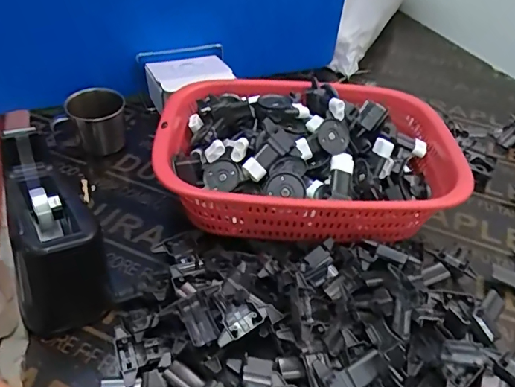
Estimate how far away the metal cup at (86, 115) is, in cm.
61.7
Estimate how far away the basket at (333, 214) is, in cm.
54.5
